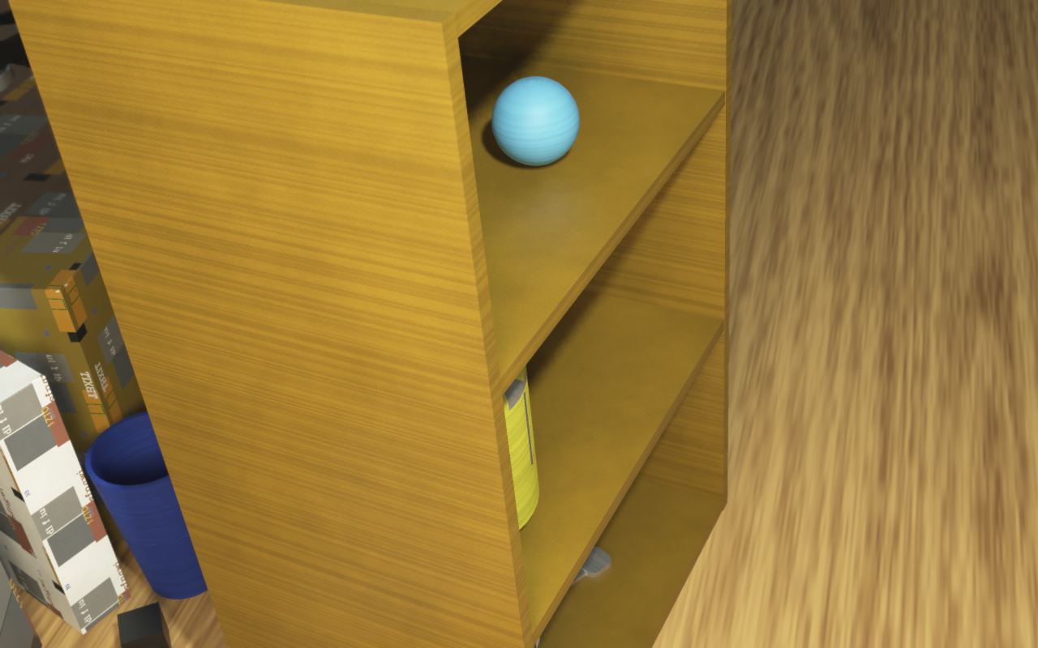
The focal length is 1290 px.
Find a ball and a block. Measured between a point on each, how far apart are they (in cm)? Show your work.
Ball: at (535, 121), depth ~ 56.1 cm
Block: at (143, 628), depth ~ 73.3 cm
Offset across the image ~ 34.3 cm
Depth offset = 73.3 - 56.1 = 17.2 cm
Straight-line distance = sqrt(offset across the image**2 + depth offset**2) = sqrt(34.3**2 + 17.2**2) = 38.4 cm
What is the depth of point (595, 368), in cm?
69.0
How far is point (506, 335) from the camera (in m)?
0.485
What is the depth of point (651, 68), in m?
0.644
